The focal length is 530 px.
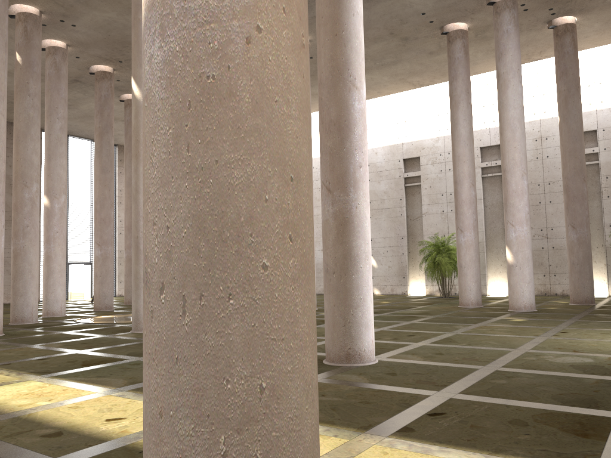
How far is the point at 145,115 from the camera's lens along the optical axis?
236 centimetres

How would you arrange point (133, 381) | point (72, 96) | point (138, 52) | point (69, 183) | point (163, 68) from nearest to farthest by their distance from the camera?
point (163, 68), point (133, 381), point (138, 52), point (72, 96), point (69, 183)

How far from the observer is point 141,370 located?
828 centimetres

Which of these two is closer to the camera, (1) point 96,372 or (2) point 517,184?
(1) point 96,372

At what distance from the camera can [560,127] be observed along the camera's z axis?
19527mm

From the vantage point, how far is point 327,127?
28.1 feet

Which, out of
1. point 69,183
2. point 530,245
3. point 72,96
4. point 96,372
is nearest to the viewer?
point 96,372

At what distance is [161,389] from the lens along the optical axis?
216 centimetres

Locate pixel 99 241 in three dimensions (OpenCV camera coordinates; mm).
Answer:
(-8676, 515, 22270)

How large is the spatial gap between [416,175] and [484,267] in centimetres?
598

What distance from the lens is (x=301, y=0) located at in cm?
245

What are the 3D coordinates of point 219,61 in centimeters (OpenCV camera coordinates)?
(-35, -69, 218)

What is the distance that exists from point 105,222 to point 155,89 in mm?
21559

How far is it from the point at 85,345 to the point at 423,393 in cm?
796

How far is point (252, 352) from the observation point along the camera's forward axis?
2.11m

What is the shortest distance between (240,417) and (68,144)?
35551mm

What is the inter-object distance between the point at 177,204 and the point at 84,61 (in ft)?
75.7

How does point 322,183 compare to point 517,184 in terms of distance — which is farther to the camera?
point 517,184

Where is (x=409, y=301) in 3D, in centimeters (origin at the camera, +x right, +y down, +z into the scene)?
(453, 317, 2316)

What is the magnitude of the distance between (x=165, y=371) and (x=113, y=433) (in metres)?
3.40

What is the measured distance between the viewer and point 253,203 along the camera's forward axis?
2167 millimetres

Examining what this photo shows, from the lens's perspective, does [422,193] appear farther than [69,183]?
No

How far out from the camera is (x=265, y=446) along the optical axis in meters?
2.11
